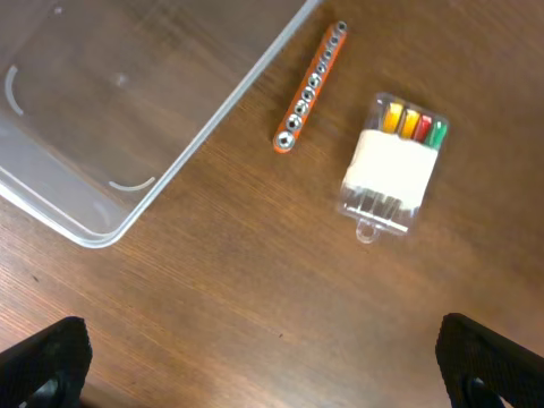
Input: How much farther forward along the approach axis is the orange bit strip at column 309, row 86 than the fingertips? Use inches.
Output: 10.1
Input: do i go right to grab the orange bit strip at column 309, row 86? Reply YES or NO.
Output: YES
Input: What vertical correction in the tool frame aligns the tool tip with the orange bit strip at column 309, row 86? Use inches.
Output: 1.0 up
